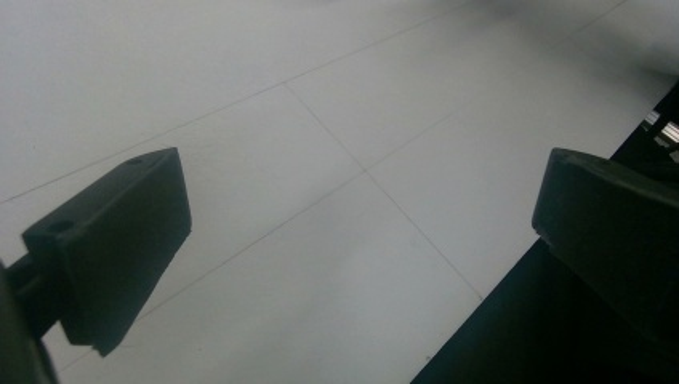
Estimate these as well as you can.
The photo places the surface at (241, 162) at a depth of 22.0cm.
Of the surface at (572, 130) and the surface at (0, 159), the one nearer the lens is the surface at (0, 159).
The distance from the camera to the surface at (18, 56) is 22.4cm.
In this image, the depth of the surface at (162, 303) is roughly 17.2cm.
In the comparison between the surface at (417, 314) and the surface at (457, 29), the closer to the camera is the surface at (417, 314).
The segment joining the surface at (0, 159) and the surface at (241, 162) has a length of 12.8cm.
